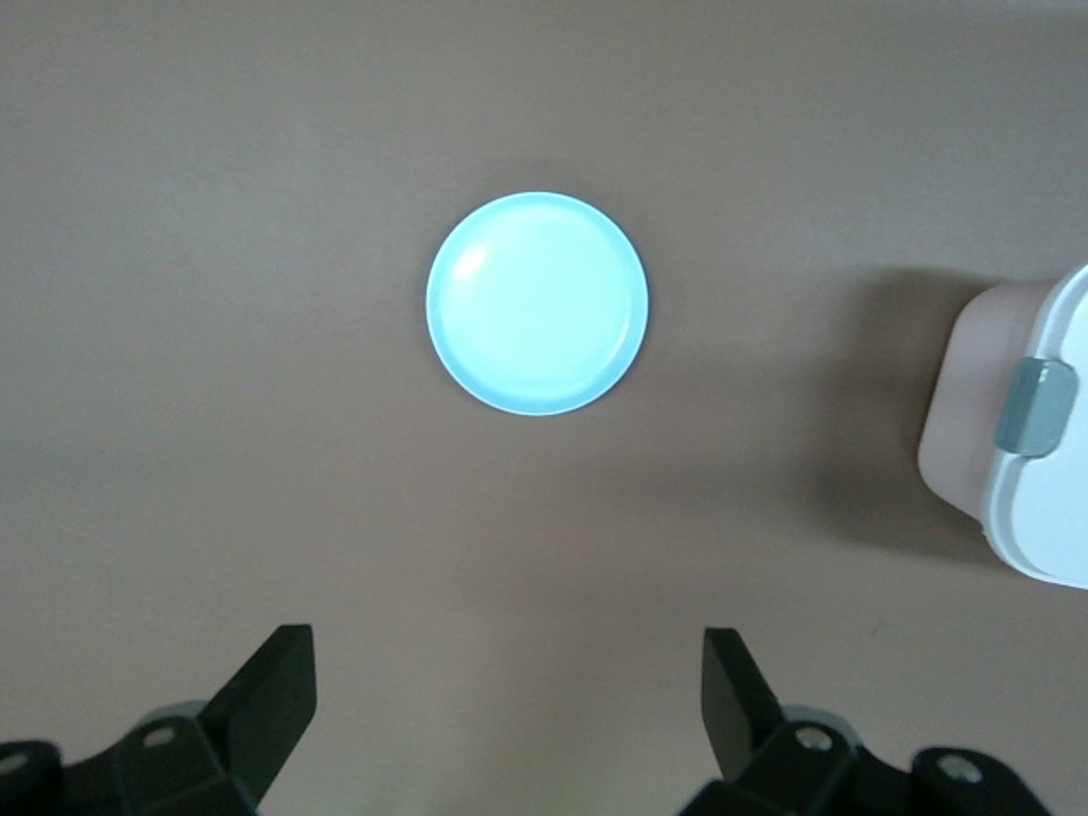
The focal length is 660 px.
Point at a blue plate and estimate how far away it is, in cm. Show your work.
Location: (538, 301)
Opposite edges: (537, 192), (537, 415)
Size in pixels = 415 - 192 = 223 px
True size: about 18.6 cm
Distance = focal length * true size / size in pixels = 660 * 18.6 / 223 = 55.0 cm
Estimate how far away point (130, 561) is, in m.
0.61
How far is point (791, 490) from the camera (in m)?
0.61
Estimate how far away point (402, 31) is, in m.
0.53
